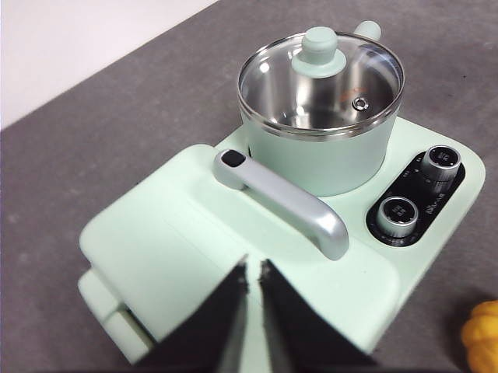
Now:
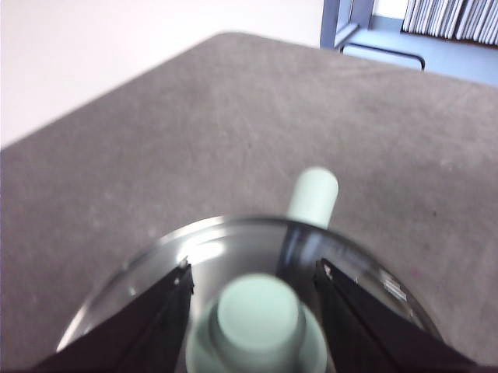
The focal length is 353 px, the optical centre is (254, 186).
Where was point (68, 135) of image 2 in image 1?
[204, 25]
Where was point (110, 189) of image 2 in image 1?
[234, 57]
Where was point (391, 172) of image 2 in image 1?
[440, 49]
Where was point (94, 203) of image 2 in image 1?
[225, 64]
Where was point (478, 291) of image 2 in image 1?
[478, 119]
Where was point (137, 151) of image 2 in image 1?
[250, 34]
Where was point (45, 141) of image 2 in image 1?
[190, 28]
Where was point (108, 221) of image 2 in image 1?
[234, 75]
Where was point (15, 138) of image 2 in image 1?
[170, 26]
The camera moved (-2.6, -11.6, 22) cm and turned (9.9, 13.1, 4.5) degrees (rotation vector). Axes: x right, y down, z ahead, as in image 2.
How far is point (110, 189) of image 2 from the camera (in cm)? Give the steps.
In image 1: (234, 57)
Lens distortion: small
With the camera's turn undone = (234, 57) rotated by (-9.9, -13.1, -4.5) degrees = (145, 124)
Parallax in y = 124 - 189 = -65 px
Pixels from centre = 124 - 186 = -62 px
Depth = (focal length · move down - pixels from centre · move ahead) / parallax = (353 · (-11.6) - (-62) · 22) / (-65) = (-4094.8 - (-1364)) / (-65) = -2730.8 / (-65) = 42.0 cm
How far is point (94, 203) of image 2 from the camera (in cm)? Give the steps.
In image 1: (225, 64)
Lens distortion: small
With the camera's turn undone = (225, 64) rotated by (-9.9, -13.1, -4.5) degrees = (136, 131)
Parallax in y = 131 - 203 = -72 px
Pixels from centre = 131 - 186 = -55 px
Depth = (focal length · move down - pixels from centre · move ahead) / parallax = (353 · (-11.6) - (-55) · 22) / (-72) = (-4094.8 - (-1210)) / (-72) = -2884.8 / (-72) = 40.1 cm
